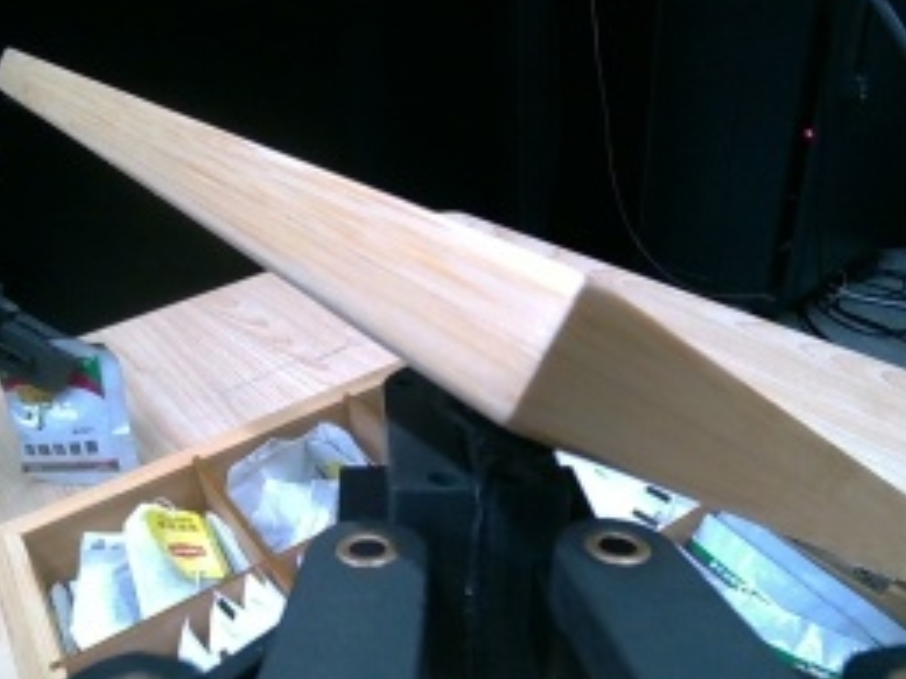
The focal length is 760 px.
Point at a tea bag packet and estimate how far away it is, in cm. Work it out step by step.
Pixel: (78, 446)
Edge pixels: (15, 426), (124, 400)
Span in the image = √((124 − 15)² + (426 − 400)²) = 112 px
Physical span ≈ 6.0 cm
Distance from the camera = focal length × physical span ÷ span in the image = 760 × 6.0 ÷ 112 = 40.7 cm
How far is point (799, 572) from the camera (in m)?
0.224
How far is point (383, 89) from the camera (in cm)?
112.6
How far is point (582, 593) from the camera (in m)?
0.065
